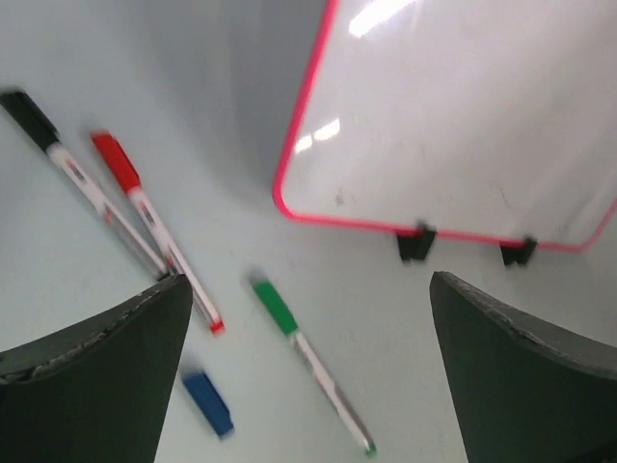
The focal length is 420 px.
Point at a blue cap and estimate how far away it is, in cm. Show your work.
Pixel: (204, 394)
Opposite edges: (191, 373), (229, 433)
Size in pixels = sqrt((229 - 191)^2 + (433 - 373)^2) = 71 px
Physical size ≈ 4.2 cm
Depth = focal length * physical size / size in pixels = 420 * 4.2 / 71 = 24.8 cm
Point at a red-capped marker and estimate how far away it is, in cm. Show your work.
Pixel: (105, 142)
Opposite edges: (98, 130), (222, 332)
Size in pixels = sqrt((222 - 98)^2 + (332 - 130)^2) = 237 px
Physical size ≈ 14.4 cm
Depth = focal length * physical size / size in pixels = 420 * 14.4 / 237 = 25.5 cm
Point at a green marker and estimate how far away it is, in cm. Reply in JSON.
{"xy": [264, 289], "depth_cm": 27.5}
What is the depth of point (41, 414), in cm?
6.8
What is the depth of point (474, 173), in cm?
34.2
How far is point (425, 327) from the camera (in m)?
0.353
